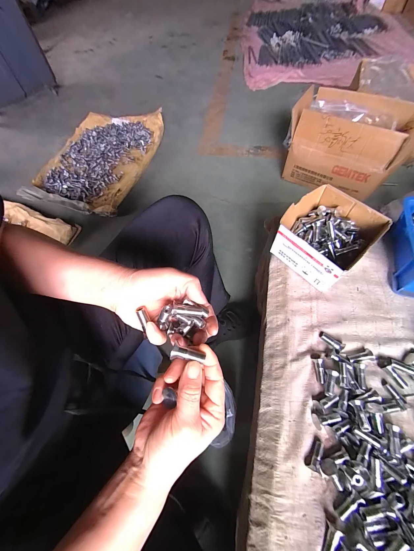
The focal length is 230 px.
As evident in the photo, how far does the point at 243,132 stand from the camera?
1335 millimetres

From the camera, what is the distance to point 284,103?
4.358ft

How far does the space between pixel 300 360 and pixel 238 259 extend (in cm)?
51.1

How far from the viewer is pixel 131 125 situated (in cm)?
128.1

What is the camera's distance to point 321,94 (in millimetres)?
906

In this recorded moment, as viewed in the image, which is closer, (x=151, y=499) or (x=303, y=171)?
(x=151, y=499)

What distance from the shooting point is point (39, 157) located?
1.401 metres

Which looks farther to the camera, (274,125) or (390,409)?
(274,125)

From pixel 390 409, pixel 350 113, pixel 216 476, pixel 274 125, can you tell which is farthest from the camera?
pixel 274 125

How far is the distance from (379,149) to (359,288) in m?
0.645

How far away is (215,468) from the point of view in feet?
1.797

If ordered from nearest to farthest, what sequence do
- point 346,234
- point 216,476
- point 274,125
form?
point 346,234, point 216,476, point 274,125

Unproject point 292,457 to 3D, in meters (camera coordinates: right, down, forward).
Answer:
(0.113, 0.241, 0.298)

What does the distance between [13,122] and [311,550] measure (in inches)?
89.66

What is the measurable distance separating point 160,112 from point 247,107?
1.853 ft

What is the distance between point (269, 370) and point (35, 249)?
0.368 m

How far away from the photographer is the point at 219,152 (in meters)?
1.177

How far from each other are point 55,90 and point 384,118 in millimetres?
2030

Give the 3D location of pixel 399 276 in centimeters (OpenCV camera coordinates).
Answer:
(34.9, 0.1, 40.8)

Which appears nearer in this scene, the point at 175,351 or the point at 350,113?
the point at 175,351

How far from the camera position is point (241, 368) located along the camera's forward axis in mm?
657

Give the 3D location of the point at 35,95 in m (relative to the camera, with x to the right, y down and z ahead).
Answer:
(-1.185, -1.247, 1.556)

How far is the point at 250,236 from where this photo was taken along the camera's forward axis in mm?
886
